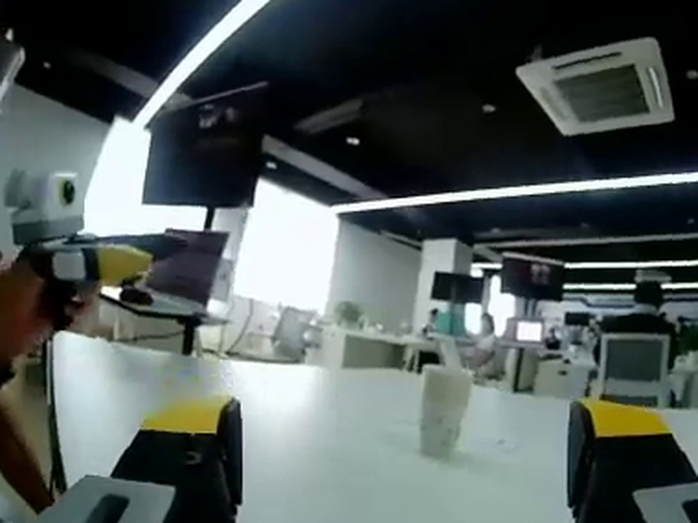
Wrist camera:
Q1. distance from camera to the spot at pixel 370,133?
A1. 4.20 metres.

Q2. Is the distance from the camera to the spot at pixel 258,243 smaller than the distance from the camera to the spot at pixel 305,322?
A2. No.

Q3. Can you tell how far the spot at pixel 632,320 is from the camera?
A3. 2.04 metres.

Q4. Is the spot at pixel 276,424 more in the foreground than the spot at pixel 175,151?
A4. Yes.

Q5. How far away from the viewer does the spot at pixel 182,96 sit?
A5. 4.11 metres.

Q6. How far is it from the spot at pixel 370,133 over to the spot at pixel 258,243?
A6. 2.40 metres.

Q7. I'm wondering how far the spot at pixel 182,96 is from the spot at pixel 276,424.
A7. 4.60 metres.

